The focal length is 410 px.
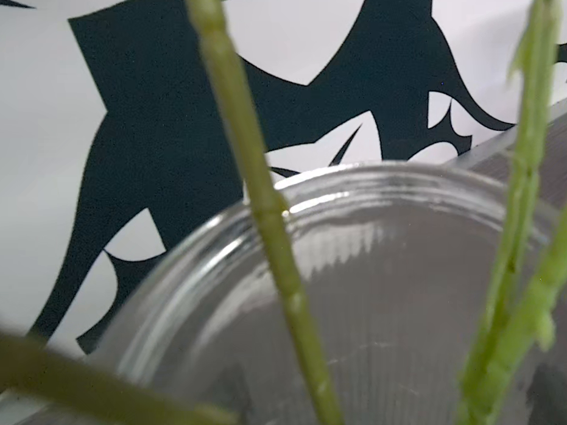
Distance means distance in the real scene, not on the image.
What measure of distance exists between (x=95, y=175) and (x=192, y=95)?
6.6 cm

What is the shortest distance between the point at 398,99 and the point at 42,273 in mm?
261

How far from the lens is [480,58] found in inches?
13.48

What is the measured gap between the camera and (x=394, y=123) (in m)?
0.338

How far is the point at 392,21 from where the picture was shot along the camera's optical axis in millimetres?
284

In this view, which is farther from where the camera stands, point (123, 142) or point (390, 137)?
point (390, 137)

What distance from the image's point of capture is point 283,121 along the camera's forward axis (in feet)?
0.956

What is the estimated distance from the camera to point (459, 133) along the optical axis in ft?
1.258

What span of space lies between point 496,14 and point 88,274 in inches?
14.43

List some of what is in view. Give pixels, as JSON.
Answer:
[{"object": "clear glass vase", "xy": [386, 186]}]

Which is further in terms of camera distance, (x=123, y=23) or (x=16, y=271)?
(x=16, y=271)

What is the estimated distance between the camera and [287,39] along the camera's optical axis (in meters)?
0.260

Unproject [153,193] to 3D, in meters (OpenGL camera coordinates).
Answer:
(-0.076, 0.013, -0.281)

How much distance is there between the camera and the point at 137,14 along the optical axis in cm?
22.2

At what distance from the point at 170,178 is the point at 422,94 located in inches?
8.27

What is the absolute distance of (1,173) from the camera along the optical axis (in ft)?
0.793

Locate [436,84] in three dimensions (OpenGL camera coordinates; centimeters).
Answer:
(13.7, 10.7, -33.7)

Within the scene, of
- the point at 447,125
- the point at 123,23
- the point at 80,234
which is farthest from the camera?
the point at 447,125
